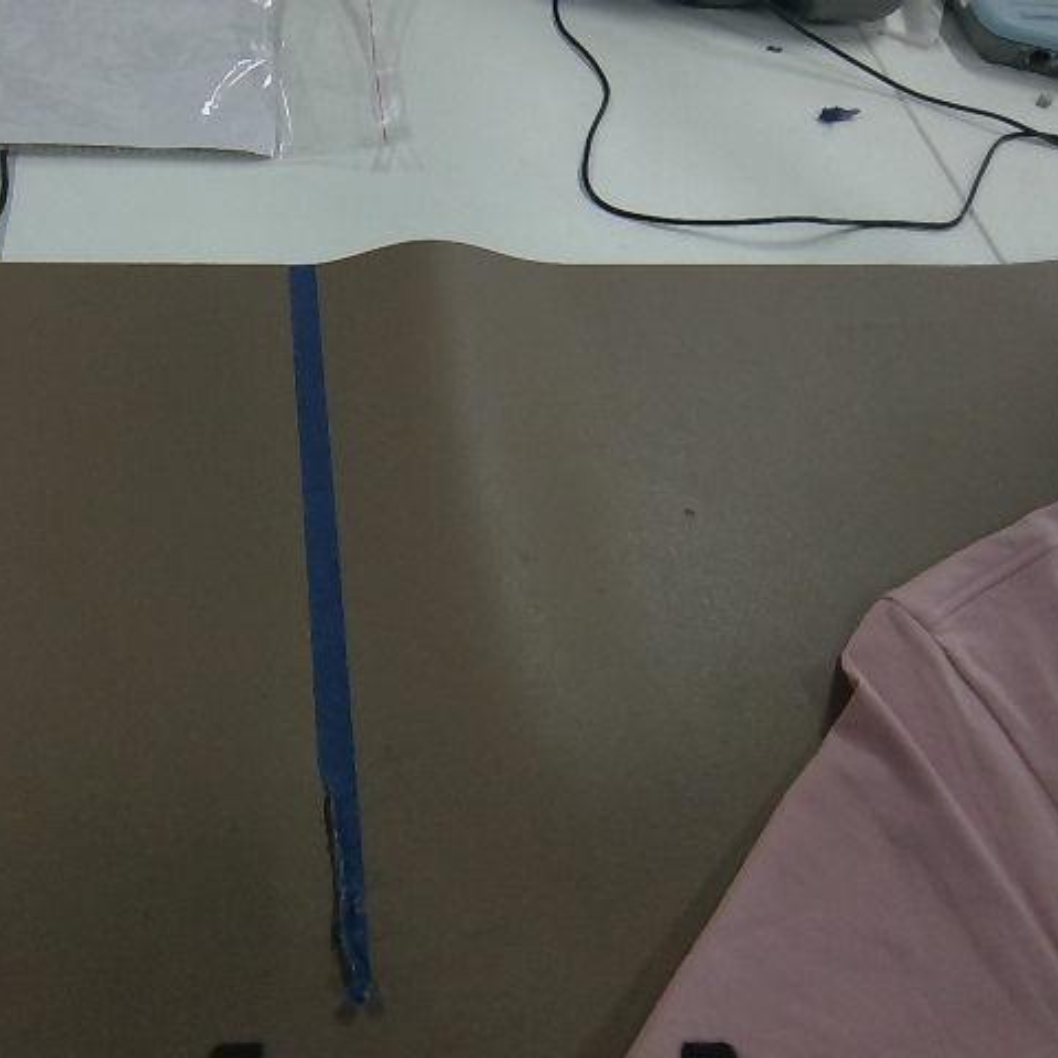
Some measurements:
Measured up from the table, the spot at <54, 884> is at 0.000 m.
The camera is 0.267 m above the table.
